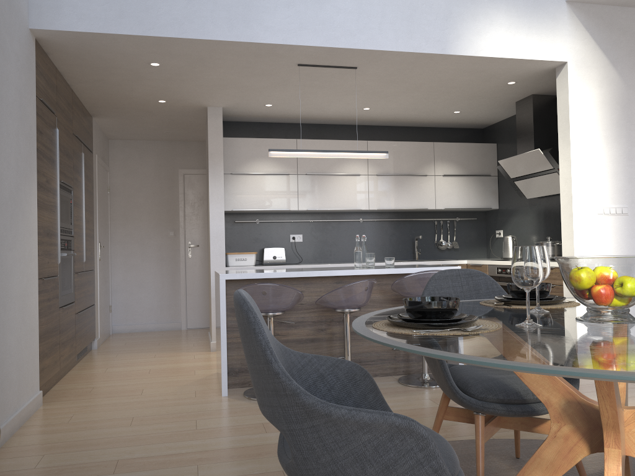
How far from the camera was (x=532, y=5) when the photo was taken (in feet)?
14.6

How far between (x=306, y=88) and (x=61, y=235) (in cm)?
247

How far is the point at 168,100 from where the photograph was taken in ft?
17.6

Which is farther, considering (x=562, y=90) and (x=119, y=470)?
(x=562, y=90)

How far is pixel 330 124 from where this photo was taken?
6541 mm

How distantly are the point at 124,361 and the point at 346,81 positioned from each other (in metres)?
3.30

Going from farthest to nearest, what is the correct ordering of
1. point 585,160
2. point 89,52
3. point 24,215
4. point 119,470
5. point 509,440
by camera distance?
1. point 585,160
2. point 89,52
3. point 24,215
4. point 509,440
5. point 119,470

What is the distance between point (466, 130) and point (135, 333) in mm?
4934

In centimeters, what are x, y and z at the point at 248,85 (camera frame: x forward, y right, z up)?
(494, -62, 137)

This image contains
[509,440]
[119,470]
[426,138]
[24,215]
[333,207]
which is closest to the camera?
[119,470]

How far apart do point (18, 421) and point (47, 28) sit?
249 cm

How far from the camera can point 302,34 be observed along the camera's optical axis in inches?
158

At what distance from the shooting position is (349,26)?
410cm

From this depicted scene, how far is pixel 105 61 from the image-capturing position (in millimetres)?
4242

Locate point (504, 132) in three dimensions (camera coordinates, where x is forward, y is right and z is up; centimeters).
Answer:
(651, 221, 125)

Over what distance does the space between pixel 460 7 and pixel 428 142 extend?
7.46 feet

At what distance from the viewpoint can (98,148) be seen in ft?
20.6

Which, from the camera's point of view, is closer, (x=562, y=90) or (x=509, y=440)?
(x=509, y=440)

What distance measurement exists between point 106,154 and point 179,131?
0.99 meters

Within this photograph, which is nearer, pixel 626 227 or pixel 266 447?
pixel 266 447

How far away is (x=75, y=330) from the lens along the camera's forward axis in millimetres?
4862

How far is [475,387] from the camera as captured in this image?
2.08 meters

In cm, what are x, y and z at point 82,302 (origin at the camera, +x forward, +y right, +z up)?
(519, -222, -61)
